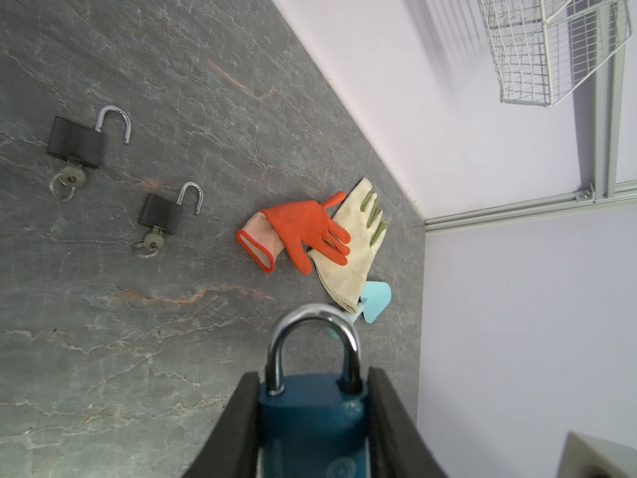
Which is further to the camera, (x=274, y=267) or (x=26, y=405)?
(x=274, y=267)

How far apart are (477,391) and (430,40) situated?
0.678m

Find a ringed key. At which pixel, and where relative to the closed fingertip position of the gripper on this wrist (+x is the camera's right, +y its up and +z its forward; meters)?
(71, 178), offset (-0.192, 0.095, 0.109)

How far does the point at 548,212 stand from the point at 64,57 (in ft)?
3.091

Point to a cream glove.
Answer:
(354,248)

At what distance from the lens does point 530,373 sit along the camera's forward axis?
58.9 centimetres

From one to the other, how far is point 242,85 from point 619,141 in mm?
704

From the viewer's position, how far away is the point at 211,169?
30.6 cm

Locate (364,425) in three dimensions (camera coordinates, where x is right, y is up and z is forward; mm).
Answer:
(14, -53, 83)

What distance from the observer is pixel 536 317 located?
629 mm

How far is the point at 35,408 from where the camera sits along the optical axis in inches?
7.08

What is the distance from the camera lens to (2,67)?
186 mm

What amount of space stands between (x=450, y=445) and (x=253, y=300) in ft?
1.878

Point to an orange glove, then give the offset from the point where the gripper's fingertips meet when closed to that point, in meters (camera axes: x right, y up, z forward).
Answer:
[301, 227], offset (-0.019, 0.064, 0.274)

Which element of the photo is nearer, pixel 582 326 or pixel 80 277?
pixel 80 277

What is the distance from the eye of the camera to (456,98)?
1.786 ft

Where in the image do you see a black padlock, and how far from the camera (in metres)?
(76, 142), 0.205 metres

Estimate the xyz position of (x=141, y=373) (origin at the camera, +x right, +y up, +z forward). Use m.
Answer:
(-0.155, -0.110, 0.230)

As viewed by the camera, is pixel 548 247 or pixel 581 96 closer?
pixel 581 96

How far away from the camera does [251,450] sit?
2.91 inches

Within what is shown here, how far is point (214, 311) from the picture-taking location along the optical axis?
11.31 inches
